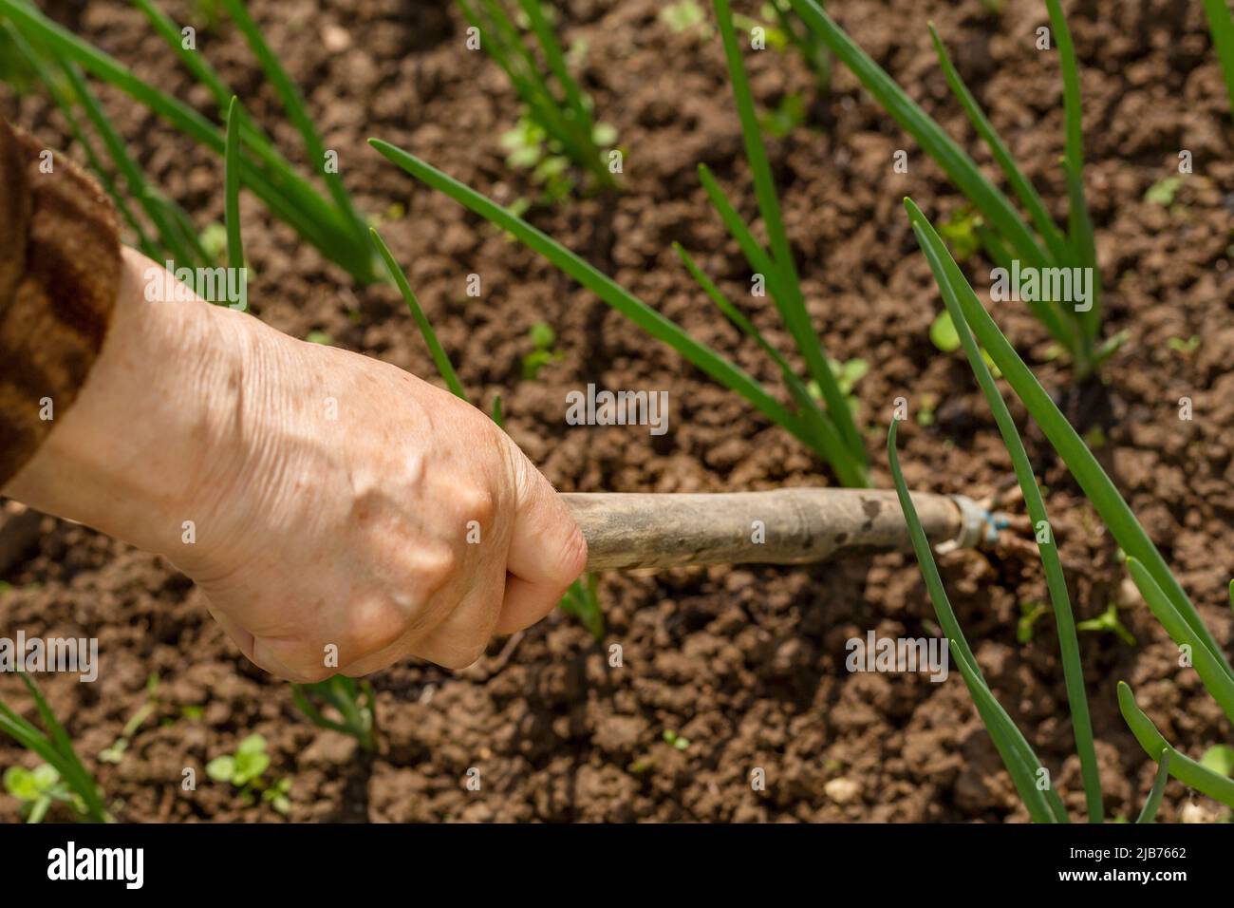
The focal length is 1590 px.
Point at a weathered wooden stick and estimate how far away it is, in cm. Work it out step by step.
Location: (761, 521)
Edge pixels: (584, 533), (983, 518)
Size in the image = sqrt((983 - 584)^2 + (533 - 518)^2) = 399 px
Physical size ≈ 11.6 cm
Distance = focal length * physical size / size in the image = 1590 * 11.6 / 399 = 46.2 cm
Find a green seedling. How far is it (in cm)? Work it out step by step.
Location: (628, 305)
Edge pixels: (373, 139), (865, 476)
Size in the image = sqrt((865 - 373)^2 + (476 - 139)^2) = 596 px
Physical size ≈ 17.9 cm
Distance = focal length * physical size / size in the image = 1590 * 17.9 / 596 = 47.8 cm
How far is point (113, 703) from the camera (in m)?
0.567
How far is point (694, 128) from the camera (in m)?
0.628
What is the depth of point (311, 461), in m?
0.373
